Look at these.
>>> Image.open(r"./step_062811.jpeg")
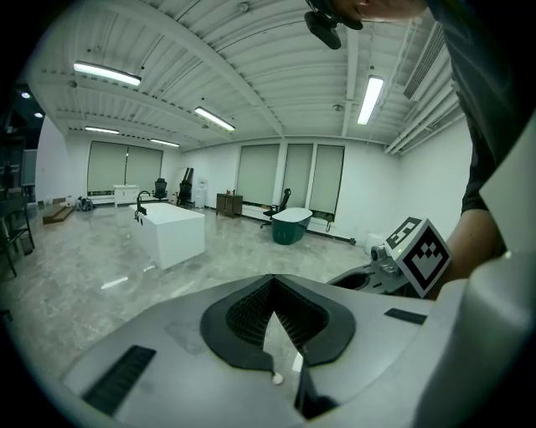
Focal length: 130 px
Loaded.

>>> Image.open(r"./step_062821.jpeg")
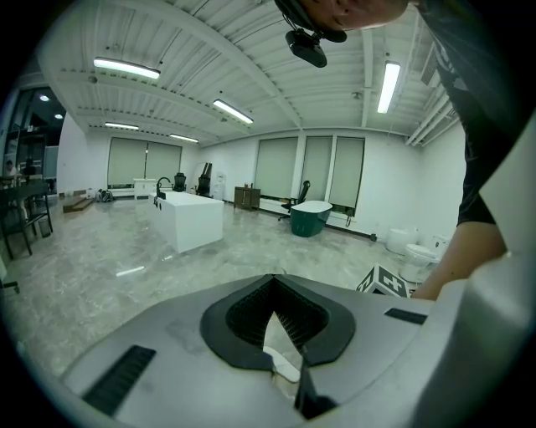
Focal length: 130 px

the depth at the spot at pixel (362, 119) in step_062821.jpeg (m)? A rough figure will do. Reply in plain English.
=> Around 2.0 m.
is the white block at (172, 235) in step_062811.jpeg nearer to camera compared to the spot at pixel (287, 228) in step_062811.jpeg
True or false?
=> True.
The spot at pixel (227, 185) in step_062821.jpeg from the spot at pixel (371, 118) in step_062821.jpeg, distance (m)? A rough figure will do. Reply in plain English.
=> It comes to 5.3 m.
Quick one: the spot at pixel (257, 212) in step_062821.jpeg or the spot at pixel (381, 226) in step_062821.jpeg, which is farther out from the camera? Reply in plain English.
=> The more distant is the spot at pixel (257, 212) in step_062821.jpeg.
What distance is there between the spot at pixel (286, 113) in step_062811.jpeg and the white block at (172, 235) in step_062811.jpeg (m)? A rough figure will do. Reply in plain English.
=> About 3.2 m.
